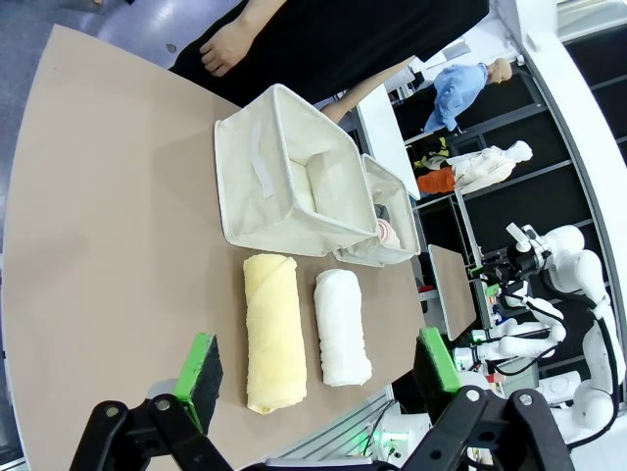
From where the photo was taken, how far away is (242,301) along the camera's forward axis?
1.642ft

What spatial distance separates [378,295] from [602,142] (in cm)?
382.9

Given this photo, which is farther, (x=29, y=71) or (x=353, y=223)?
(x=29, y=71)

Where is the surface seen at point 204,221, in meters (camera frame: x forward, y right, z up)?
(0.487, -0.152, 0.028)

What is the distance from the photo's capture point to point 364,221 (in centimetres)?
68.9

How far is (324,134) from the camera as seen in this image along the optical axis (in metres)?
0.677

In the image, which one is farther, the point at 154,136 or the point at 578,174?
the point at 578,174

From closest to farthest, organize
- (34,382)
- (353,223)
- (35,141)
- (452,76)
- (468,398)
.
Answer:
(468,398), (34,382), (35,141), (353,223), (452,76)

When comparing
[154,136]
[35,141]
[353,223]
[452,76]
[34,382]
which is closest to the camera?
[34,382]

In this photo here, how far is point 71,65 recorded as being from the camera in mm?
347

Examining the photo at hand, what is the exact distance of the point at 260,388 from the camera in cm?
42.1

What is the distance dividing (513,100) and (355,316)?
4322mm

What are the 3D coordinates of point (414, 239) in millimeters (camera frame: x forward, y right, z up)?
(941, 279, 3)

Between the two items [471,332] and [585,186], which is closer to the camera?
[471,332]

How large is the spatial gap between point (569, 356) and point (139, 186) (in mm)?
4621

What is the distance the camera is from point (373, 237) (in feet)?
2.302

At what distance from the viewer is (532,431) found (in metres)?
0.076

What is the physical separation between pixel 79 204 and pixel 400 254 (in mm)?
720

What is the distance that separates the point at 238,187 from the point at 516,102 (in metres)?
4.393

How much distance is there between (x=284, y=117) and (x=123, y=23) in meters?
1.568

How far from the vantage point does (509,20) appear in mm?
3157

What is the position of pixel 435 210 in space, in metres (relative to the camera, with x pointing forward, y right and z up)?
(4.357, 1.576, 0.388)

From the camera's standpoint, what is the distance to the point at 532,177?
11.698 ft
